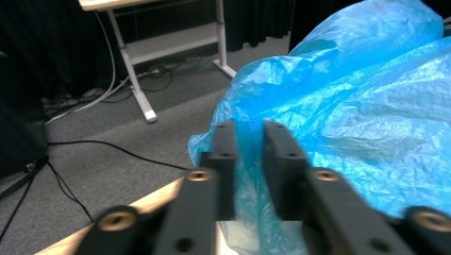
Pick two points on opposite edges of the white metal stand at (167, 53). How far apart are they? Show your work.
Actual size ≈ 77.9 cm
Opposite edges: (127, 66), (224, 35)
Size in pixels = sqrt((224 - 127)^2 + (66 - 35)^2) = 102 px
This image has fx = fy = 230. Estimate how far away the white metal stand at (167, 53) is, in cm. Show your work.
Depth = focal length * actual size / size in pixels = 230 * 77.9 / 102 = 175.7 cm
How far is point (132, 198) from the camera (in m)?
1.124
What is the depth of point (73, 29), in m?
1.531
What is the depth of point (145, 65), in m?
1.980
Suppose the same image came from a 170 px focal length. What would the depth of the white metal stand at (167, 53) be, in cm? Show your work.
Depth = focal length * actual size / size in pixels = 170 * 77.9 / 102 = 129.8 cm
